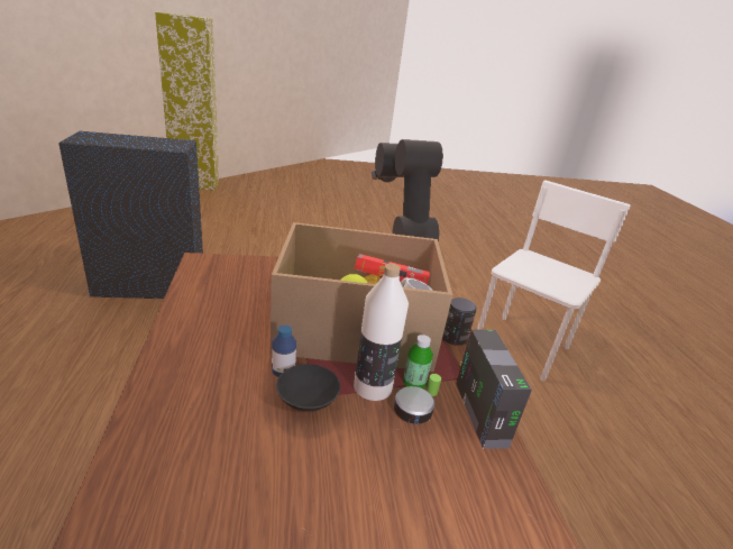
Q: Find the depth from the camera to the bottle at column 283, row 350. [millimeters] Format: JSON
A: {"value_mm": 1015}
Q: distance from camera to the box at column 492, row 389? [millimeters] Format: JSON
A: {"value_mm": 908}
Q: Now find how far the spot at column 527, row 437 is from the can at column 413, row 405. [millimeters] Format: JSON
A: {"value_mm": 1230}
